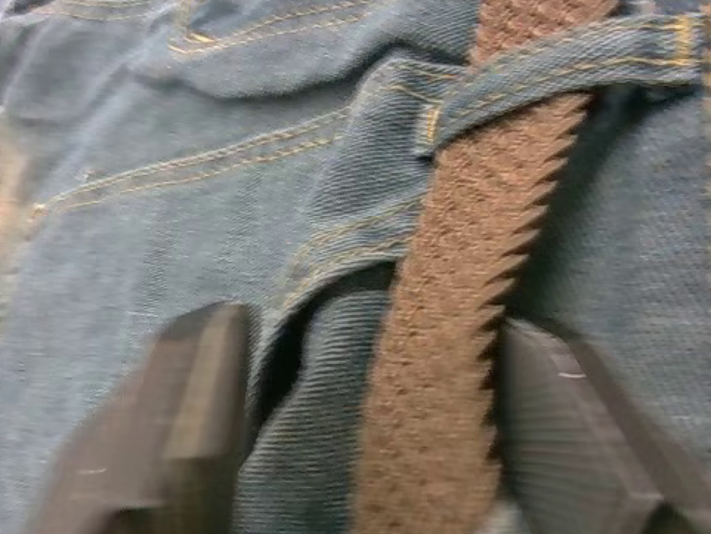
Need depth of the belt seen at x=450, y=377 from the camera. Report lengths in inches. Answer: 3.2
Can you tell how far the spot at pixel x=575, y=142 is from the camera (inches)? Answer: 3.8
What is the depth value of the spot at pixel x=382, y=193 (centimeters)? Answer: 11.4
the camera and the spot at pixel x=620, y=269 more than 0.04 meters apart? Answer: Yes.
